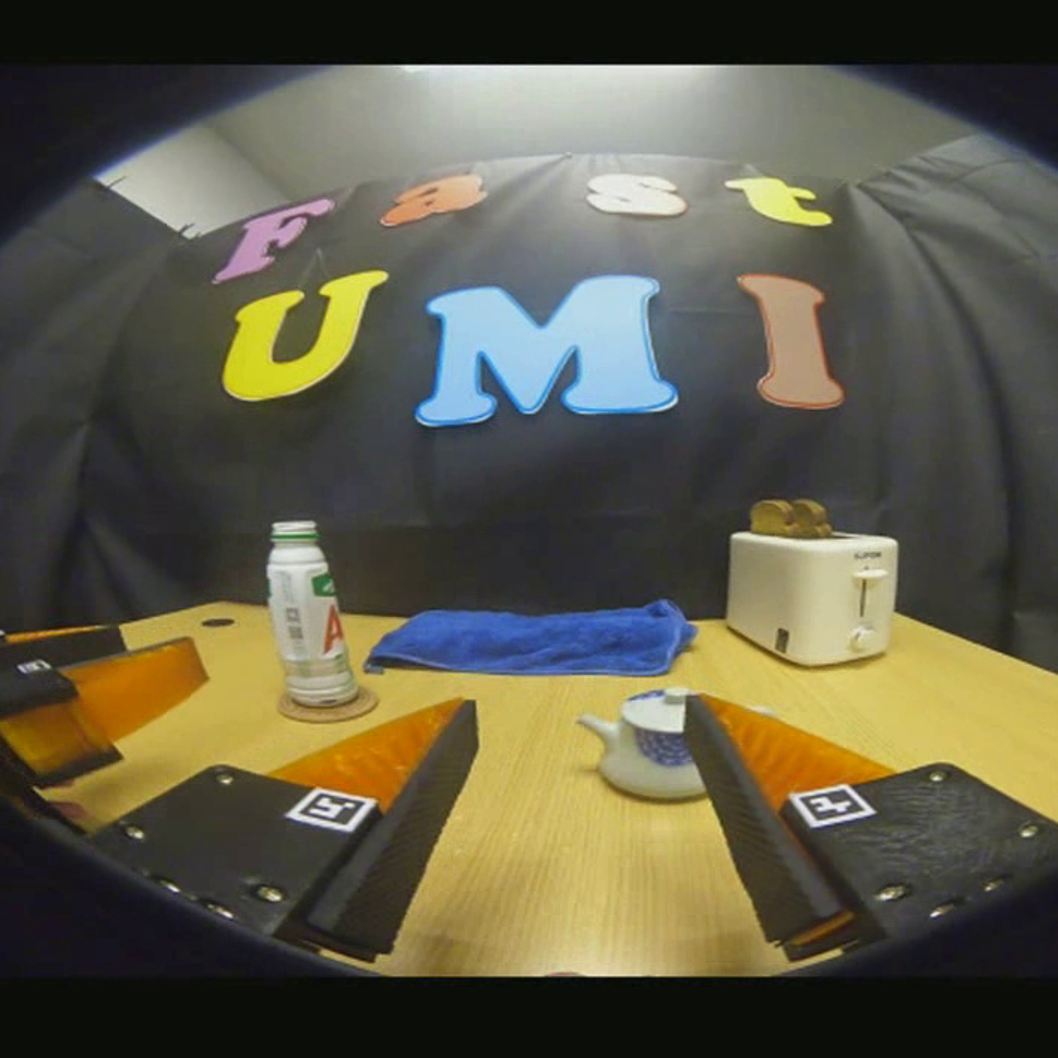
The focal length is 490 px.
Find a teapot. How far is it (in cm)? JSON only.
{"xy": [650, 769], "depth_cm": 23.2}
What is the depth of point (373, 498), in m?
0.699
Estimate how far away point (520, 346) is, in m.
0.628
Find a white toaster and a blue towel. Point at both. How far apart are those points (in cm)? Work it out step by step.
White toaster: at (809, 586), depth ≈ 40.4 cm
Blue towel: at (485, 642), depth ≈ 49.3 cm
Gap in the image plane ≈ 31.2 cm
Depth gap = 49.3 − 40.4 = 8.9 cm
Straight-line distance = √(gap in the image plane² + depth gap²) = √(31.2² + 8.9²) = 32.4 cm
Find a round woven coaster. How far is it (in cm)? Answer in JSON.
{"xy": [359, 705], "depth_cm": 37.0}
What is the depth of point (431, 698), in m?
0.400
